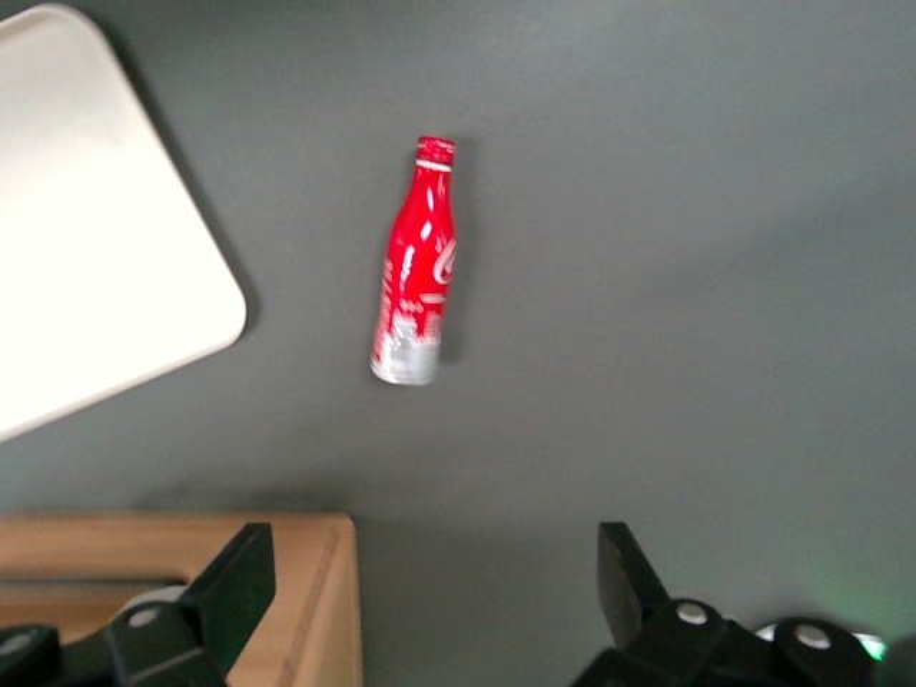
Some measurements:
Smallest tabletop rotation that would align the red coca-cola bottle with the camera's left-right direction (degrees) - 81 degrees
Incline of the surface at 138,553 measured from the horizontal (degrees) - 90 degrees
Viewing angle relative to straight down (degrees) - 16 degrees
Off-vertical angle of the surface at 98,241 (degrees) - 89 degrees
